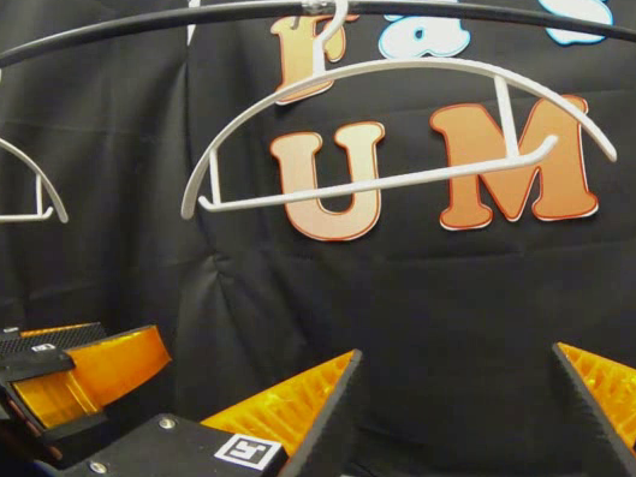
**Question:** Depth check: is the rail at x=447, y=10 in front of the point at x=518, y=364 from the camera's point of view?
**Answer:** Yes.

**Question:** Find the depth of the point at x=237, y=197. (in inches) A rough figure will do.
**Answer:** 46 inches.

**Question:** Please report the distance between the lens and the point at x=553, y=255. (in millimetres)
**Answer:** 740 millimetres.

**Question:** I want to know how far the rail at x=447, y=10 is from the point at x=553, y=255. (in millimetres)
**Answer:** 672 millimetres.

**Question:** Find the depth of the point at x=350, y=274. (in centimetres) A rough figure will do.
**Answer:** 99 centimetres.

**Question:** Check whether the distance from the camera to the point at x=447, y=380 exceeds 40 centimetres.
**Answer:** Yes.

